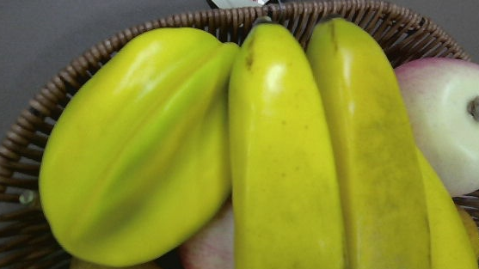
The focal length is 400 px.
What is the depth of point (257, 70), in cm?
13.3
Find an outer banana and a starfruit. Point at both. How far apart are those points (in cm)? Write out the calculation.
Outer banana: pixel (288, 192), depth ~ 12.1 cm
Starfruit: pixel (137, 149), depth ~ 13.8 cm
Difference in the image plane ~ 5.2 cm
Depth difference = 13.8 - 12.1 = 1.7 cm
Total distance = sqrt(difference in the image plane**2 + depth difference**2) = sqrt(5.2**2 + 1.7**2) = 5.5 cm
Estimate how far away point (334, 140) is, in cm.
13.5
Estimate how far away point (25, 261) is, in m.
0.17
